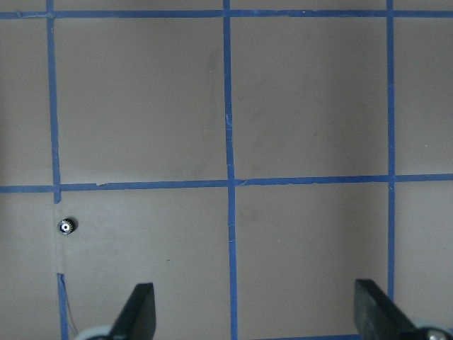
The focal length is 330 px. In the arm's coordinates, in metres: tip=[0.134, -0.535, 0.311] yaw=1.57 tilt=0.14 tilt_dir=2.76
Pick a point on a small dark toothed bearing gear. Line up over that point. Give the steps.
Small dark toothed bearing gear: at (66, 226)
Spot straight below the gripper: (226, 213)
Offset right in the image ~ -0.225 m
Offset up in the image ~ -0.011 m
Image right, in the arm's axes = (cos(yaw), sin(yaw)) = (cos(1.57), sin(1.57)) = (0.001, 1.000)
Image up, in the arm's axes = (-sin(yaw), cos(yaw)) = (-1.000, 0.001)
Move = offset right * image right + offset up * image up = -0.225 * (0.001, 1.000) + (-0.011) * (-1.000, 0.001) = (0.011, -0.225) m
New position = tip + move = (0.134, -0.535) + (0.011, -0.225) = (0.145, -0.760) m
Distance to move = sqrt(0.011**2 + (-0.225)**2) = 0.225 m
Lined up before moving (within 0.02 m)? 0.225 >= 0.02, so no
